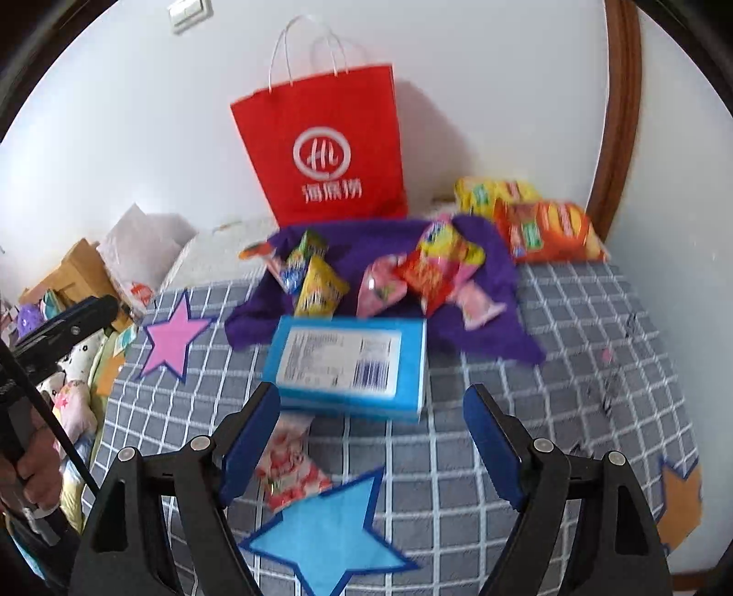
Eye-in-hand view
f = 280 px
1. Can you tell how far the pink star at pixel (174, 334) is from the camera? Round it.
39 centimetres
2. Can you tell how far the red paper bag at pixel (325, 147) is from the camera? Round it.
35 centimetres
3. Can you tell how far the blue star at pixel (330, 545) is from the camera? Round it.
19 centimetres
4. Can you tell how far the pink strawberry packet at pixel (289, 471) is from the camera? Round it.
23 centimetres
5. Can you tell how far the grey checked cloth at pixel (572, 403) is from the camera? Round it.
24 centimetres
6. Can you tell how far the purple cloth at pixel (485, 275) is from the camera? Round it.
36 centimetres
